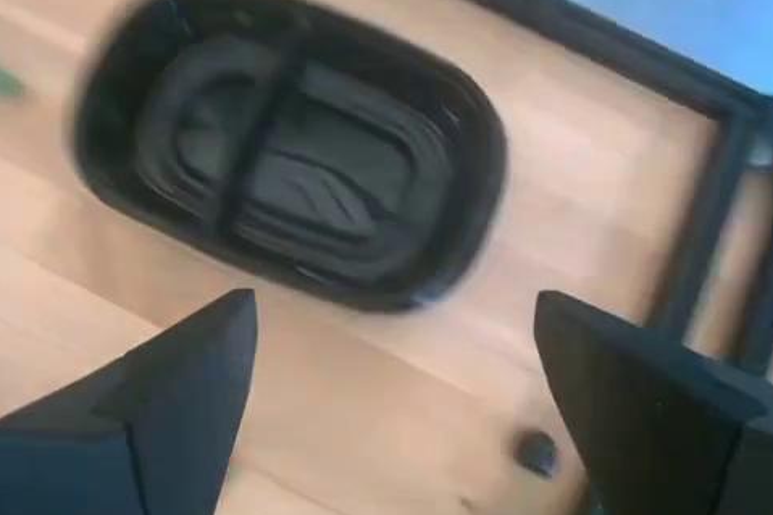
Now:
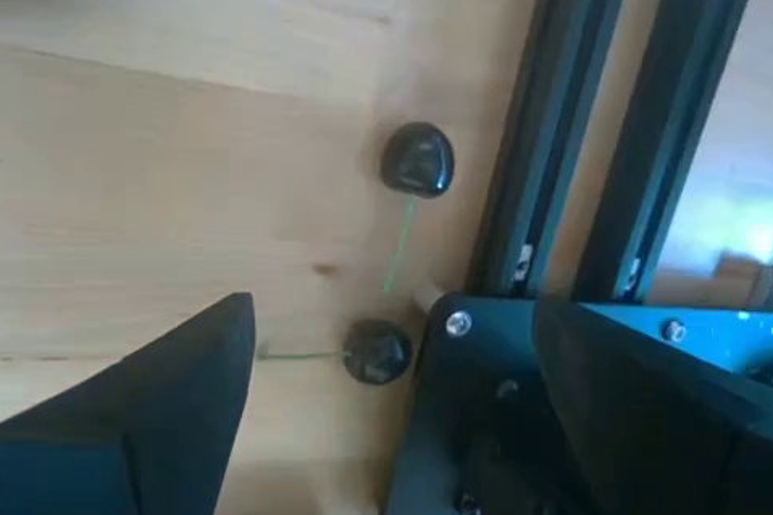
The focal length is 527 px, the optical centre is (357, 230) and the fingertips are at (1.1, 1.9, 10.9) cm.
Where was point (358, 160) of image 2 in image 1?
[501, 443]
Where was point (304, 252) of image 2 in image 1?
[455, 486]
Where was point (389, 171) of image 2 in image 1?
[519, 454]
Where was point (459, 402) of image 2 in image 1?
out of view
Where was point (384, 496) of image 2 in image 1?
out of view
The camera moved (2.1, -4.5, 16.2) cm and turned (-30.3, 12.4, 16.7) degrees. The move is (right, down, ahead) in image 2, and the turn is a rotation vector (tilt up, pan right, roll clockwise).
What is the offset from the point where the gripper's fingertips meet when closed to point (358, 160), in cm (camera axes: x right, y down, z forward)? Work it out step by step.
Same point in image 1: (501, 443)
Lens distortion: small
Corrected for the turn = (501, 443) rotated by (30.3, -12.4, -16.7) degrees = (389, 124)
Disparity in y = 124 - 160 = -36 px
Pixels from centre = 124 - 230 = -106 px
Depth = (focal length × move down - pixels from centre × move ahead) / disparity = (527 × (-4.5) - (-106) × 16.2) / (-36) = (-2371.5 - (-1717.2)) / (-36) = -654.3 / (-36) = 18.2 cm
Right of the camera = (x - centre x) × depth / focal length = (358 - 357) × 18.2 / 527 = 0.0 cm
Down from the camera = (y - centre y) × depth / focal length = (160 - 230) × 18.2 / 527 = -2.4 cm
Offset = (right, down, depth) - fingertips = (0.0, -2.4, 18.2) - (1.1, 1.9, 10.9) = (-1.1, -4.3, 7.3) cm
Between the fingers? no
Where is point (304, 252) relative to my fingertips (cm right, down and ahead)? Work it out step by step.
Same point in image 1: (455, 486)
Lens distortion: small
Corrected for the turn = (455, 486) rotated by (30.3, -12.4, -16.7) degrees = (358, 172)
Disparity in y = 172 - 252 = -80 px
Pixels from centre = 172 - 230 = -58 px
Depth = (focal length × move down - pixels from centre × move ahead) / disparity = (527 × (-4.5) - (-58) × 16.2) / (-80) = (-2371.5 - (-939.6)) / (-80) = -1431.9 / (-80) = 17.9 cm
Right of the camera = (x - centre x) × depth / focal length = (304 - 357) × 17.9 / 527 = -1.8 cm
Down from the camera = (y - centre y) × depth / focal length = (252 - 230) × 17.9 / 527 = 0.7 cm
Offset = (right, down, depth) - fingertips = (-1.8, 0.7, 17.9) - (1.1, 1.9, 10.9) = (-2.9, -1.2, 7.0) cm
Between the fingers? no
